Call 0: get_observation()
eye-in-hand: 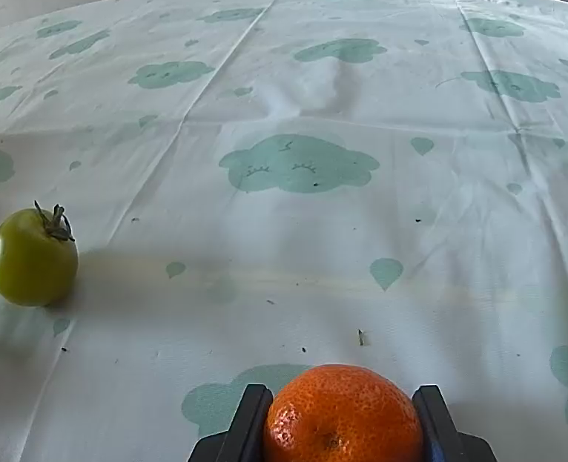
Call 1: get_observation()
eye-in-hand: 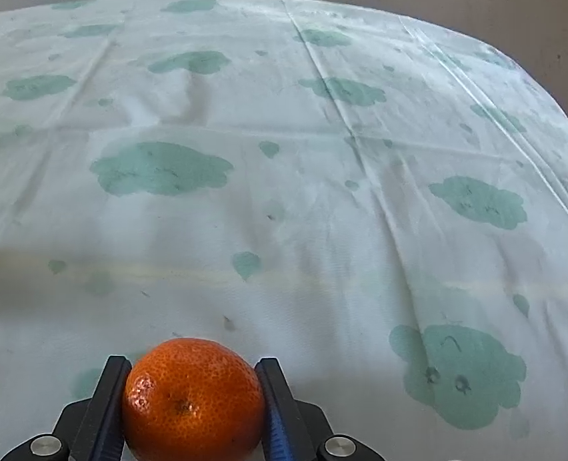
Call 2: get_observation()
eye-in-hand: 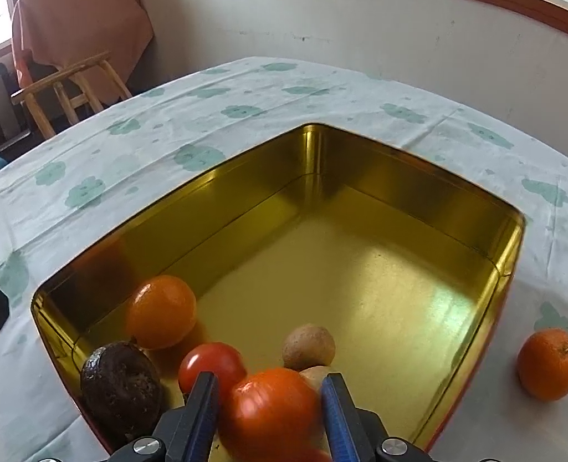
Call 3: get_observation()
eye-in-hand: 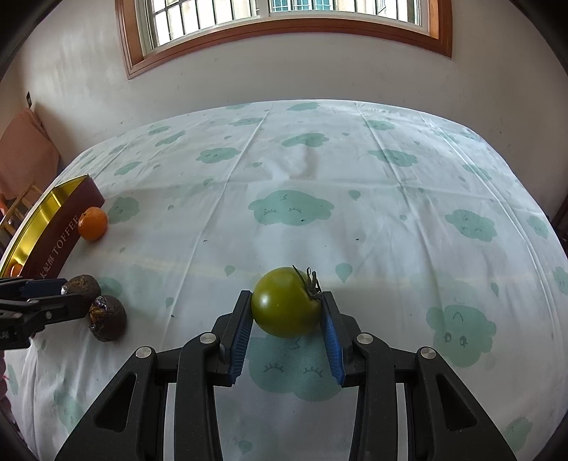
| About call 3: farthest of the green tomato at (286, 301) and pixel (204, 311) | Pixel (204, 311). |
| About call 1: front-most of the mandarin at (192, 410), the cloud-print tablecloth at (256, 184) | The mandarin. |
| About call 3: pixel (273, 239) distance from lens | 0.164 m. |
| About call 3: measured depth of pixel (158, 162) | 0.285 m. |
